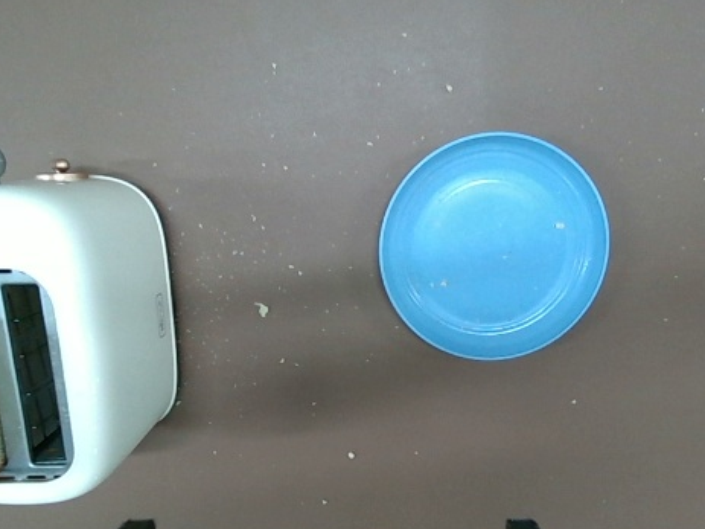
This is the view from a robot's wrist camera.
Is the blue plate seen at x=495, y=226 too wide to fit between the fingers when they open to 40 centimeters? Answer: no
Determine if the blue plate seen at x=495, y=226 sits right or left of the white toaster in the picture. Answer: right
